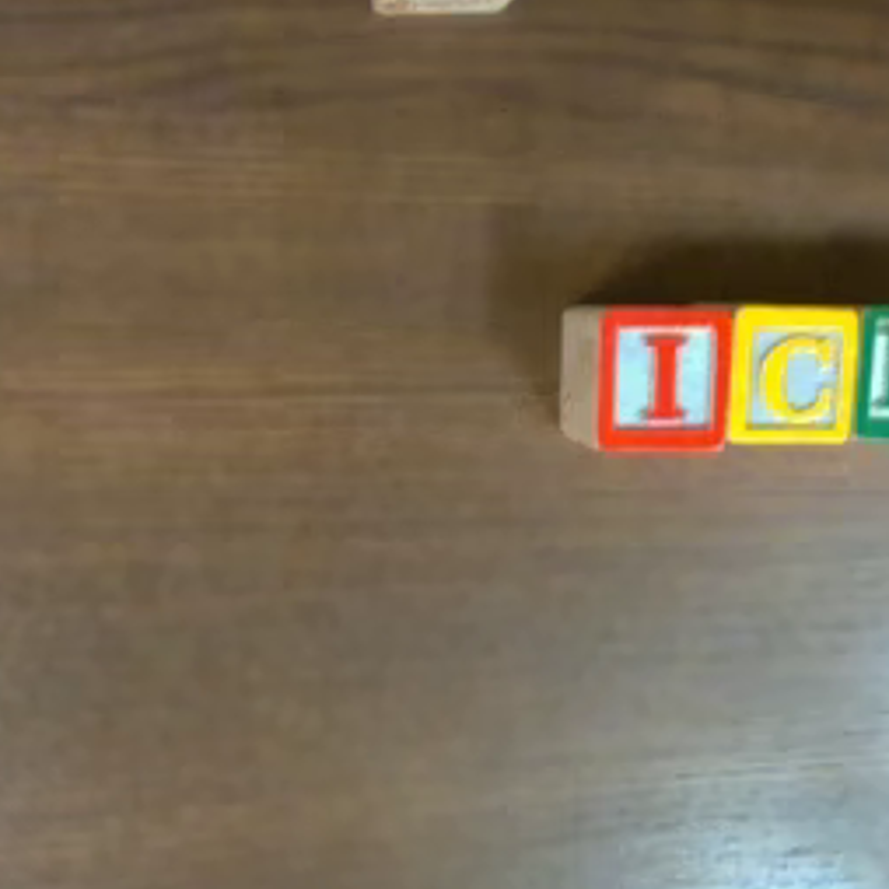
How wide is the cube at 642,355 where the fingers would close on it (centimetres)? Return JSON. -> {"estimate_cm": 3.6}
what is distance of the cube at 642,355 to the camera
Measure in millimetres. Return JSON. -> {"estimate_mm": 243}
